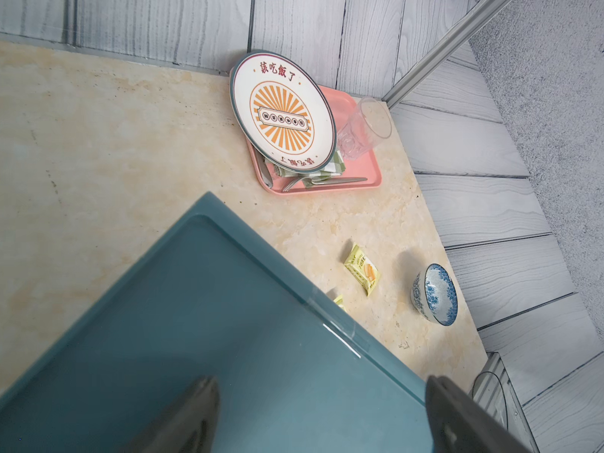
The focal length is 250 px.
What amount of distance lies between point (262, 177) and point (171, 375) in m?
0.333

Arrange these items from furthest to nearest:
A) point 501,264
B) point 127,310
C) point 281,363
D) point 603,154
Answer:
point 501,264
point 603,154
point 281,363
point 127,310

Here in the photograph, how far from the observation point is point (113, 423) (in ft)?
0.255

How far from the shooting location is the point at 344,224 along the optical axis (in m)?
0.476

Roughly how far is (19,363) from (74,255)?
91 millimetres

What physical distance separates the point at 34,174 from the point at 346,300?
0.409 m

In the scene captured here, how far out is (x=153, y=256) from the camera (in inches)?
3.72

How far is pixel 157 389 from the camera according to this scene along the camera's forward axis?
85mm

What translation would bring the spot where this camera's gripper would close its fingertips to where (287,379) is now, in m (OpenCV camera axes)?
(-0.011, 0.008, 0.016)

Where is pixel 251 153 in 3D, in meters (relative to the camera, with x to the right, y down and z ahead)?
(-0.076, -0.104, 0.398)

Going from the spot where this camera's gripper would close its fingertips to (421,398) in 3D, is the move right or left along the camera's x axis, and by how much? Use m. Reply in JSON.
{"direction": "right", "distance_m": 0.067}

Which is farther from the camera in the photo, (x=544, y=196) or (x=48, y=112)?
(x=544, y=196)

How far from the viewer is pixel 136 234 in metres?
0.292

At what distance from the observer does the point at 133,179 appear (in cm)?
30.9

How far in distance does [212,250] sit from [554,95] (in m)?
0.715

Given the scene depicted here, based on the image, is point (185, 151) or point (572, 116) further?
point (572, 116)

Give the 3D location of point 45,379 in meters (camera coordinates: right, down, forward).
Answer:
(-0.073, 0.041, 0.074)

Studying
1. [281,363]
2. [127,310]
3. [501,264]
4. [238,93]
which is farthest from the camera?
[501,264]

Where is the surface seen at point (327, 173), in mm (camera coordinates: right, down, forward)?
(50, -91, 474)

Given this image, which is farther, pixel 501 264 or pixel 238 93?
pixel 501 264

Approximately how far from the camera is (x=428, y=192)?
0.698 m

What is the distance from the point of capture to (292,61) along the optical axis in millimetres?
456

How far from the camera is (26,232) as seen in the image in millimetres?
247

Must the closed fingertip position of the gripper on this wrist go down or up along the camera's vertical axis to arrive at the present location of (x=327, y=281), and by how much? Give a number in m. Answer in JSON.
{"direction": "down", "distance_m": 0.031}

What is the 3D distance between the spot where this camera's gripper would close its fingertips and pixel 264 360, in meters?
0.024

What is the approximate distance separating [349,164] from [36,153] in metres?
0.451

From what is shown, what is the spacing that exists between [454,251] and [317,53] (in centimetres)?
57.0
